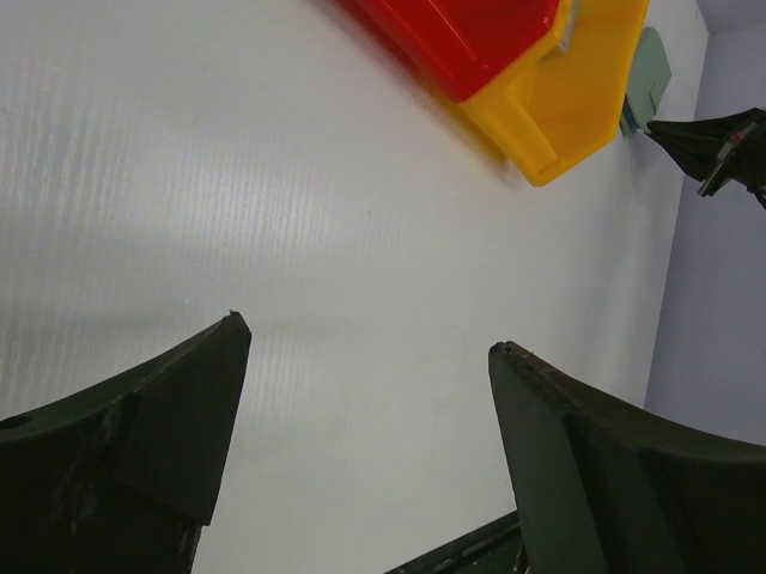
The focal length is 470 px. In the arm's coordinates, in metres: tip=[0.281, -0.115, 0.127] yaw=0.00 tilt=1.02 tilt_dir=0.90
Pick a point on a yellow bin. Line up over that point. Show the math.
Yellow bin: pixel (552, 110)
Spot straight below the gripper: (208, 308)
Gap right in the image ≈ 0.280 m
Gap up in the image ≈ 0.132 m
Image right, in the arm's axes = (cos(yaw), sin(yaw)) = (cos(0.00), sin(0.00)) = (1.000, 0.000)
Image up, in the arm's axes = (-sin(yaw), cos(yaw)) = (0.000, 1.000)
Move = gap right × image right + gap up × image up = 0.280 × (1.000, 0.000) + 0.132 × (0.000, 1.000) = (0.280, 0.132) m
Target = tip + move = (0.281, -0.115) + (0.280, 0.132) = (0.561, 0.017) m
Length of the move = √(0.280² + 0.132²) = 0.310 m
Lined up to begin with (within 0.02 m)? 0.310 ≥ 0.02, so no
